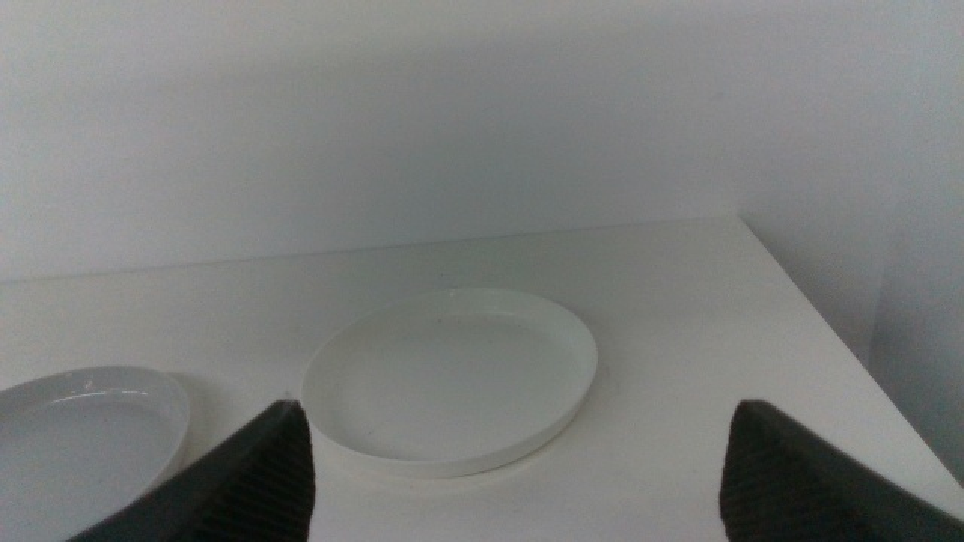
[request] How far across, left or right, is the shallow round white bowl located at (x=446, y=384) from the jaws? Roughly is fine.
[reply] left by 3 centimetres
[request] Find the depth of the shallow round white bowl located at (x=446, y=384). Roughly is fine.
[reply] 44 centimetres
